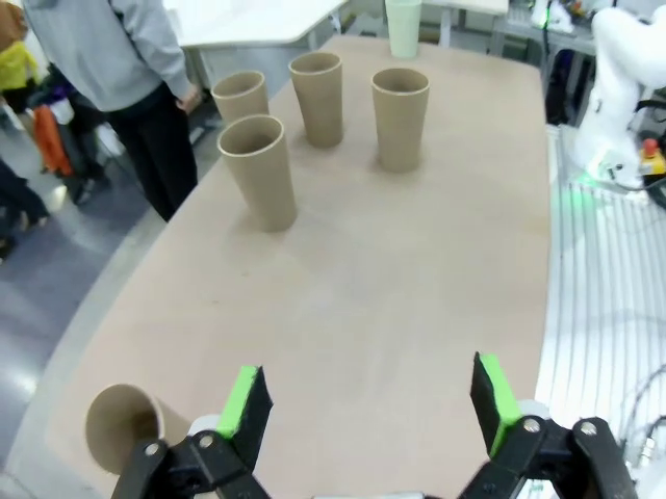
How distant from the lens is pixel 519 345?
1.405 ft

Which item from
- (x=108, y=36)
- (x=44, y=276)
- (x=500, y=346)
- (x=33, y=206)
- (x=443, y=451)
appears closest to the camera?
(x=443, y=451)

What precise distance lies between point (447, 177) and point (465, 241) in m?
0.138

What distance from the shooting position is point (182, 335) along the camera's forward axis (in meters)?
0.480

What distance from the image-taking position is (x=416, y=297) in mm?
485

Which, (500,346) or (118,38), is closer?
(500,346)

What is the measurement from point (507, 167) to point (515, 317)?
297mm

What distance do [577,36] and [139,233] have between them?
8.371ft

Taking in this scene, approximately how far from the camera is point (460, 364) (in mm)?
425

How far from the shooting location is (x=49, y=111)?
136.6 centimetres

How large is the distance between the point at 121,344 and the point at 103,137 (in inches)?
70.09

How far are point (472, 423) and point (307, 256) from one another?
31.5cm

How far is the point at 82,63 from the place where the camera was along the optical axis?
2.616 feet

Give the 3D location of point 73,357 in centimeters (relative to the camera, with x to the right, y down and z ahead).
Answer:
(-122.0, 46.9, 142.7)

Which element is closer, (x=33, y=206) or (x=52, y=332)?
(x=52, y=332)

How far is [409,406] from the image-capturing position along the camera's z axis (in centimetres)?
40.3

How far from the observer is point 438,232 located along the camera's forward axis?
543 mm

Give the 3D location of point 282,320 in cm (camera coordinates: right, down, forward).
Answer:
(-6.7, 8.3, 48.2)

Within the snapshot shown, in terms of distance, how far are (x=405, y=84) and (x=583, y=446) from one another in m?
0.581

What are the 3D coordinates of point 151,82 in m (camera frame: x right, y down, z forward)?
(-0.565, -0.539, 0.987)

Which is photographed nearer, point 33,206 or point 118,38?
point 118,38

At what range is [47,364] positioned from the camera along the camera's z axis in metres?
1.413

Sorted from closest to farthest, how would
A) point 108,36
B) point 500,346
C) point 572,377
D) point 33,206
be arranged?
point 500,346, point 572,377, point 108,36, point 33,206
